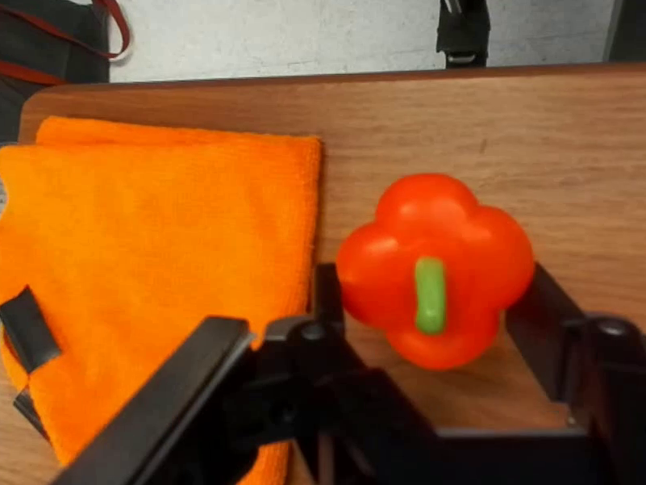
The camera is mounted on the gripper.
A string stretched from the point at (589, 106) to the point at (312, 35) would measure 926 millimeters.
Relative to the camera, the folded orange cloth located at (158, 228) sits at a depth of 248 millimeters.
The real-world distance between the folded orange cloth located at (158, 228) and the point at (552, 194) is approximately 155 millimeters.
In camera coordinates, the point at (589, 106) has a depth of 206 millimeters.
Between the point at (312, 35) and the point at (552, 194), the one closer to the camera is the point at (552, 194).
